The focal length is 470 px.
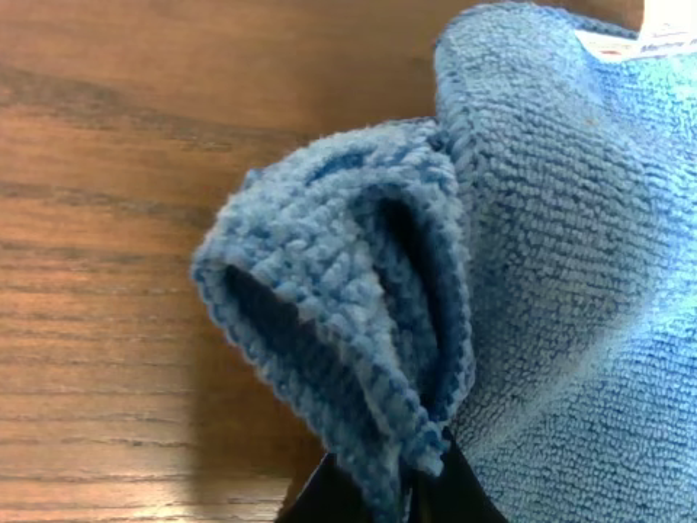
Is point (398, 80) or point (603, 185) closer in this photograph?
point (603, 185)

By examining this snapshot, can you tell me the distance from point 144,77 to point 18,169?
0.119 feet

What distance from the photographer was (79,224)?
0.385 ft

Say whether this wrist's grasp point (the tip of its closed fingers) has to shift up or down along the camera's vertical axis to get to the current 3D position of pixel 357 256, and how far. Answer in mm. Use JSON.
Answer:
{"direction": "up", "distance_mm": 35}

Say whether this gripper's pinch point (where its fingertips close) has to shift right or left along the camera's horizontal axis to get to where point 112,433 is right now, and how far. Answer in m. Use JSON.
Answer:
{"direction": "left", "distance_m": 0.063}

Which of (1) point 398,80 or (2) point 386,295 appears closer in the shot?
(2) point 386,295

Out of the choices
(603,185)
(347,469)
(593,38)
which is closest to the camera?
(347,469)

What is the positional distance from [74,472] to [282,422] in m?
0.05

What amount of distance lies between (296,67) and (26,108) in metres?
0.07

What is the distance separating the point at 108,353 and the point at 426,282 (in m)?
0.08

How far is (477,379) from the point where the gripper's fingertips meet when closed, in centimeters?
2.1

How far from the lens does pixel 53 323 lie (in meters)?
0.12

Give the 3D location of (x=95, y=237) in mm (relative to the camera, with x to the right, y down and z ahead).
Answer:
(-60, -6, 117)

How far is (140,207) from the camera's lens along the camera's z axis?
11.8 cm

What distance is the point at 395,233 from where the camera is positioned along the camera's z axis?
82mm

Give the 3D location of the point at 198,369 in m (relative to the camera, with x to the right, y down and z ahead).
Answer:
(-0.036, 0.026, 0.117)

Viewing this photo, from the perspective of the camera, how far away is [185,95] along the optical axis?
0.395 feet

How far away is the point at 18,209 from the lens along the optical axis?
0.384 ft

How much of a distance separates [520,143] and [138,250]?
0.296 ft

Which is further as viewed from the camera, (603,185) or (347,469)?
(603,185)

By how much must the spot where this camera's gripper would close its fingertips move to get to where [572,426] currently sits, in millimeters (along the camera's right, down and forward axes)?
(46, 6, 13)

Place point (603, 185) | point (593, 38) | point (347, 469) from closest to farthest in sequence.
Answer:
point (347, 469) → point (603, 185) → point (593, 38)

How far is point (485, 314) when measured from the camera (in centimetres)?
9.5

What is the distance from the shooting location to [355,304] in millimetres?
73

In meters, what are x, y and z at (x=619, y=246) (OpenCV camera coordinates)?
(0.056, -0.003, 0.092)

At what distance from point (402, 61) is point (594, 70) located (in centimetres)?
4.8

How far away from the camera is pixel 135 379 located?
116mm
